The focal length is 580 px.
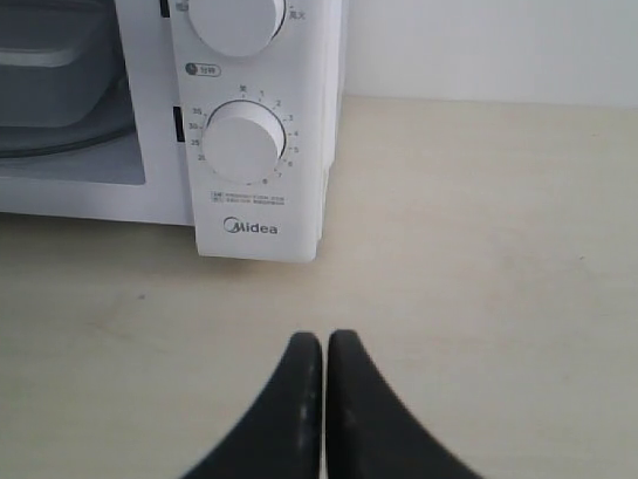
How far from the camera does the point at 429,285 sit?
408 mm

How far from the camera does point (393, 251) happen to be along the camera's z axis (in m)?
0.438

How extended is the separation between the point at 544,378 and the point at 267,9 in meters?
0.257

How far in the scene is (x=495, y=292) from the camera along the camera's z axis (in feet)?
1.322

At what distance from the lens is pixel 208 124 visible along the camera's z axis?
323 millimetres

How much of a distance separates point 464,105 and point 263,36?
16.67 inches

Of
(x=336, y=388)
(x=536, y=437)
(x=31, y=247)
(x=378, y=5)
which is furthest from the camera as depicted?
(x=378, y=5)

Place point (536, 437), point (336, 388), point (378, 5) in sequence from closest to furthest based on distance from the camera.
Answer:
1. point (336, 388)
2. point (536, 437)
3. point (378, 5)

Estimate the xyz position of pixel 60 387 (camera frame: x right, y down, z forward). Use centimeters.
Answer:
(-14.5, 8.3, 33.2)

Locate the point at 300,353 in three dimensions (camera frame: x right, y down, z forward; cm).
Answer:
(-0.3, 2.0, 10.5)

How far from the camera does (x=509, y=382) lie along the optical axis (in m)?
0.339

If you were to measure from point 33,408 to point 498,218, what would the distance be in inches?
14.06

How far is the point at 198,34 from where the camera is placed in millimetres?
290

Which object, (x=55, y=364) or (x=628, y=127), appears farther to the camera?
(x=628, y=127)

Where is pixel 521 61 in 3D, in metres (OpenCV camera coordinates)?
(0.222, -0.195, 0.626)

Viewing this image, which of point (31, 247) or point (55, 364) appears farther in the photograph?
point (31, 247)

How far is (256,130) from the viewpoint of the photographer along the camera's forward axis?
318 mm

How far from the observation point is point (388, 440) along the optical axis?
78 mm

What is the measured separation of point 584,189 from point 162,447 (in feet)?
1.353

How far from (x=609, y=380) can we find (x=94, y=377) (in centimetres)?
29.9

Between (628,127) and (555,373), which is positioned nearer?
(555,373)

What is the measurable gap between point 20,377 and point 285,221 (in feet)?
0.580

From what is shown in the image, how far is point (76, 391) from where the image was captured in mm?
330
